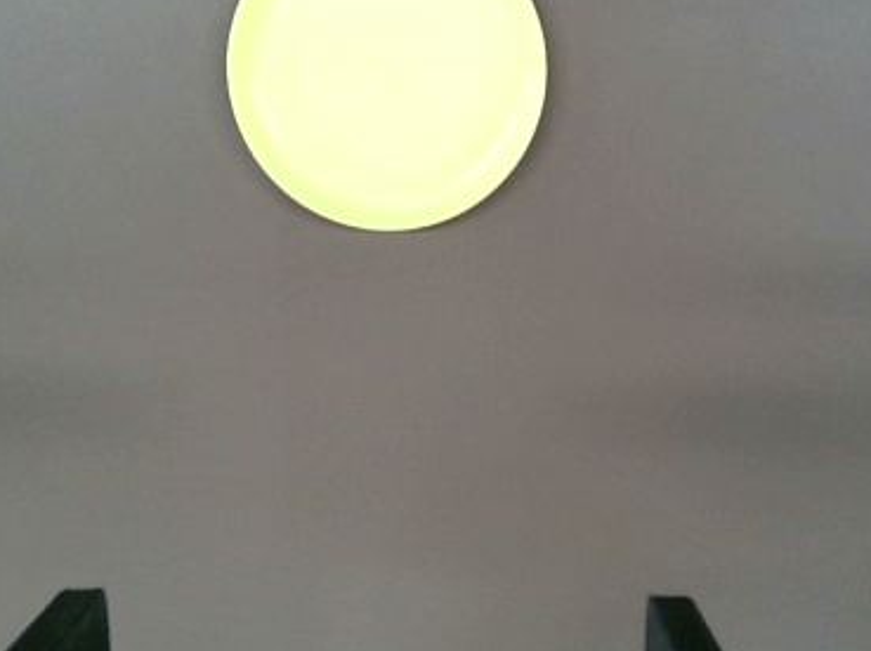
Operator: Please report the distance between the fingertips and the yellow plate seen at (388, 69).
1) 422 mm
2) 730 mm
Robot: 1
